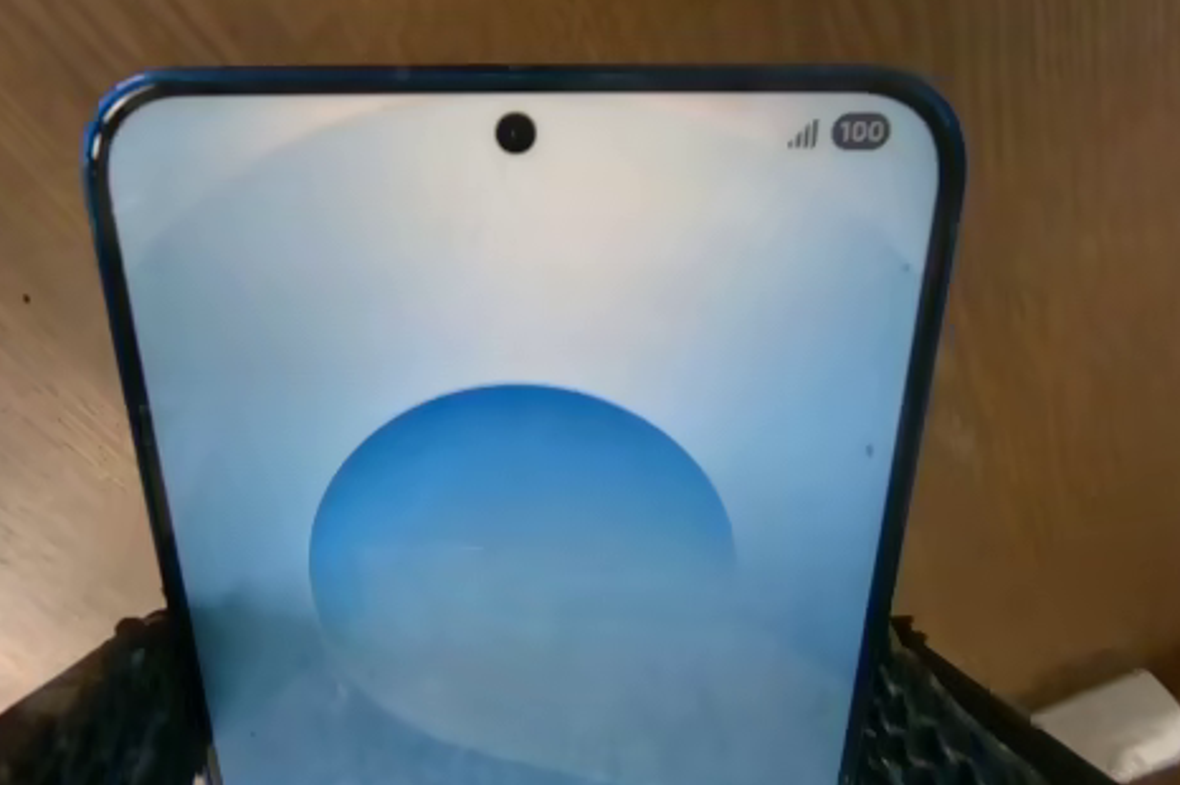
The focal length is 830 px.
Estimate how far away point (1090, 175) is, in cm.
25.0
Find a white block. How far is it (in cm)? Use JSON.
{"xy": [1117, 728], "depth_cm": 40.7}
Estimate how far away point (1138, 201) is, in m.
0.26
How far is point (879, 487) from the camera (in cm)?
8.1
